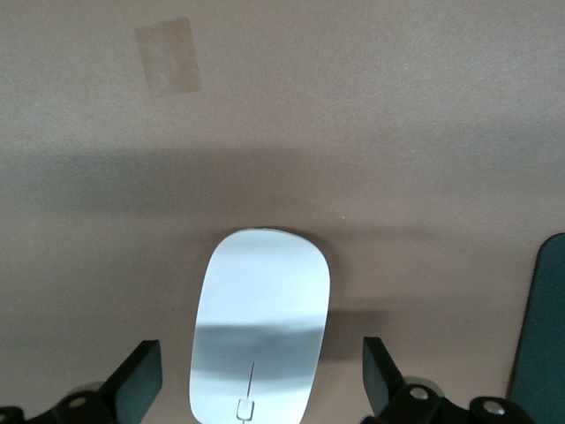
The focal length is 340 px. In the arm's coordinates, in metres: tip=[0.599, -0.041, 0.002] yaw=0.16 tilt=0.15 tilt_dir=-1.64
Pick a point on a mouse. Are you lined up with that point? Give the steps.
Mouse: pixel (260, 318)
Where the gripper would land: (263, 345)
Offset right in the image ~ 0.001 m
Offset up in the image ~ 0.016 m
Image right, in the arm's axes = (cos(yaw), sin(yaw)) = (cos(0.16), sin(0.16)) = (0.987, 0.159)
Image up, in the arm's axes = (-sin(yaw), cos(yaw)) = (-0.159, 0.987)
Move = offset right * image right + offset up * image up = 0.001 * (0.987, 0.159) + 0.016 * (-0.159, 0.987) = (-0.002, 0.016) m
Goal = tip + move = (0.599, -0.041) + (-0.002, 0.016) = (0.597, -0.025) m
Distance to move = sqrt((-0.002)**2 + 0.016**2) = 0.016 m
Lined up (within 0.02 m)? 0.016 < 0.02, so yes
